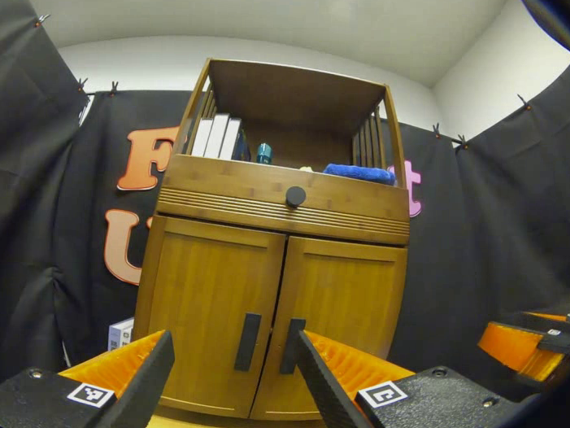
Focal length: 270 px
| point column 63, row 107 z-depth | 75.9 cm. |
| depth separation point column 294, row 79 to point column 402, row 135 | 35.1 cm. |
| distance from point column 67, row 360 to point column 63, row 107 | 135.6 cm. |
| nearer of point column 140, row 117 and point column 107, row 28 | Point column 140, row 117. |
